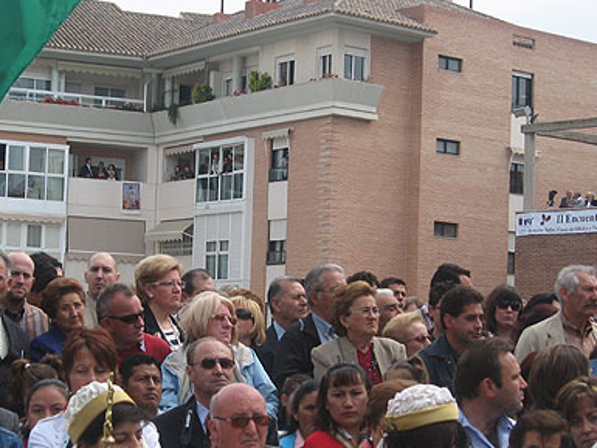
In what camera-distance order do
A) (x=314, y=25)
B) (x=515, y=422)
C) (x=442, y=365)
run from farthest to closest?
(x=314, y=25), (x=442, y=365), (x=515, y=422)

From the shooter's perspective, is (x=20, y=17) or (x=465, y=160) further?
(x=465, y=160)

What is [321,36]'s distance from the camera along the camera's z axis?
43.3 metres

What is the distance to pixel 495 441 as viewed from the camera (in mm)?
6747

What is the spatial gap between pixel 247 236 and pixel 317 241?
3.48 m

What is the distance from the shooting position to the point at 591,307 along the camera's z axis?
939 cm

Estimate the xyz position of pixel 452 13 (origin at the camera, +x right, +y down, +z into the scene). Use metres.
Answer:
(5.35, -7.36, 45.37)

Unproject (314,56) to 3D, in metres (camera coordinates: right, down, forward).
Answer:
(0.52, -5.63, 43.50)

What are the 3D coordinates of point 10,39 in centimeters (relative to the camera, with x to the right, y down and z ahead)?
(-148, -95, 657)

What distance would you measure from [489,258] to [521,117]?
18.0 feet

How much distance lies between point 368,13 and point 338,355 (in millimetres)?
35774

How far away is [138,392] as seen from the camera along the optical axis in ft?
23.6

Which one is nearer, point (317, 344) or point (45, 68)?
point (317, 344)

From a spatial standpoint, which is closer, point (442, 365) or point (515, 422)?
point (515, 422)

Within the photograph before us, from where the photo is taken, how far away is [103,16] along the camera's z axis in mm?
52933

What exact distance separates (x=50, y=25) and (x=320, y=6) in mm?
37226

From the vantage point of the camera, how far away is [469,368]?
22.0 feet

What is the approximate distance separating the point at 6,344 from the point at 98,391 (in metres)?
3.44

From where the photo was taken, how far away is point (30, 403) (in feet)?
22.9

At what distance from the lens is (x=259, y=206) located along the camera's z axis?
44271mm

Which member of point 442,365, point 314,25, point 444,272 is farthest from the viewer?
point 314,25

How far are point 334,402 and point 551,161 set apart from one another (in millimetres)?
42239

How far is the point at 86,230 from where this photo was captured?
1860 inches
